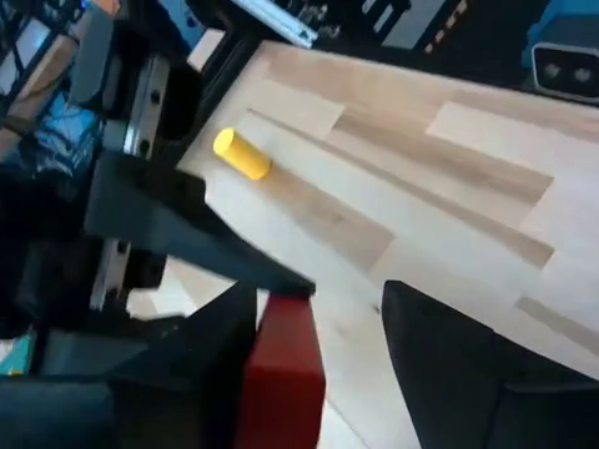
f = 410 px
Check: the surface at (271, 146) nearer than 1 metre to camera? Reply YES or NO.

YES

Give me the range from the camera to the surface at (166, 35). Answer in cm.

15.3

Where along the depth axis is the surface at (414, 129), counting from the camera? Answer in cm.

35.7

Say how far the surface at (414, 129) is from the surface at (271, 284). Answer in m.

0.273

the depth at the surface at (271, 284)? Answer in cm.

12.8

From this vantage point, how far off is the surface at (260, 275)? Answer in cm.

12.9

